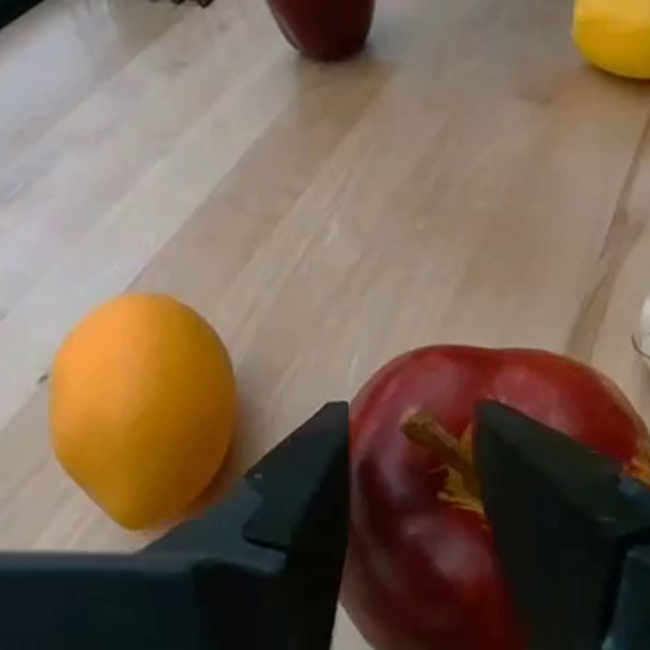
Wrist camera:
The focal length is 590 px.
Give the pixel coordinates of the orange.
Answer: 141,407
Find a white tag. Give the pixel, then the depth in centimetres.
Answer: Not in view.
